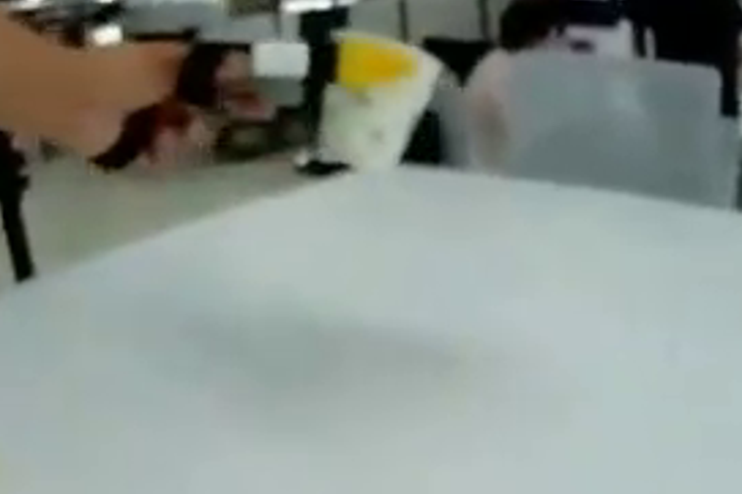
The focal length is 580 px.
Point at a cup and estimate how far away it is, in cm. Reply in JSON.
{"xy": [369, 99], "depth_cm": 34.1}
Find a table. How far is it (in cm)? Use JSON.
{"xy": [484, 399], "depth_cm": 40.0}
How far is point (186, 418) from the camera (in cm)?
40.6
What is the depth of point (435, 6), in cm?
532.9
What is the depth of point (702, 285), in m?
0.55
